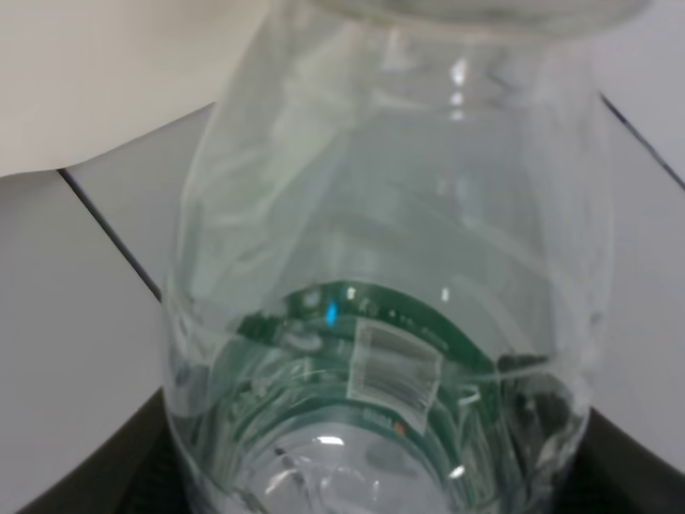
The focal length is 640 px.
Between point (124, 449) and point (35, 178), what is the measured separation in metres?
0.323

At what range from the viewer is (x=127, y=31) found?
0.979 feet

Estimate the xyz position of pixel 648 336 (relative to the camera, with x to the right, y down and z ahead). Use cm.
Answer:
(18.7, 4.6, 39.4)

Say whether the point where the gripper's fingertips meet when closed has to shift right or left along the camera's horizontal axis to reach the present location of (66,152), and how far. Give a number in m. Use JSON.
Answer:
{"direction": "left", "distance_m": 0.153}

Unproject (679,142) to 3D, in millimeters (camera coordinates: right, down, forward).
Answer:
(232, -81, 446)

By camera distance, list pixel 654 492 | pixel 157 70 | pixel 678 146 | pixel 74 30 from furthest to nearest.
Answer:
pixel 678 146 > pixel 157 70 > pixel 74 30 > pixel 654 492

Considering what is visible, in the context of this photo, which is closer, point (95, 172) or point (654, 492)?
point (654, 492)

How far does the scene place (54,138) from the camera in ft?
1.099

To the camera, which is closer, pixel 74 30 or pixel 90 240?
pixel 74 30

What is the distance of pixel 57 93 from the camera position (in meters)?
0.304

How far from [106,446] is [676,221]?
16.70 inches

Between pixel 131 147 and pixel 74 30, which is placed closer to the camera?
pixel 74 30

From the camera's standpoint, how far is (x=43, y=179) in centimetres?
38.5

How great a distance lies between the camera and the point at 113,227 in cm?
37.8

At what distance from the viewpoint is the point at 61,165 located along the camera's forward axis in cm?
36.3

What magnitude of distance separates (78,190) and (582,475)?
1.126 feet

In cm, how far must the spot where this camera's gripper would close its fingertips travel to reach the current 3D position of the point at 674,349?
33.7

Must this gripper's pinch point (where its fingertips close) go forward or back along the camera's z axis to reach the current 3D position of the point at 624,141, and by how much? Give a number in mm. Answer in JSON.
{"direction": "forward", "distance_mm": 342}

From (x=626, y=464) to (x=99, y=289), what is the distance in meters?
0.314

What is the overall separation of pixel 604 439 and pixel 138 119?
32.7cm

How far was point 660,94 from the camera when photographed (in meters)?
0.445

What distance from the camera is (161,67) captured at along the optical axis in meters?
0.343

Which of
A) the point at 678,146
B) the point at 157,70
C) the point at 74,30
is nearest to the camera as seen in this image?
the point at 74,30

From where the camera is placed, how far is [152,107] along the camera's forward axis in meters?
0.371

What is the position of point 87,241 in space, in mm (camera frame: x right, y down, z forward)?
(-145, -11, 374)

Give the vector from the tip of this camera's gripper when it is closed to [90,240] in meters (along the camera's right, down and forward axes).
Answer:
(-0.148, -0.043, 0.254)

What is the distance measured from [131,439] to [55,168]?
289 mm
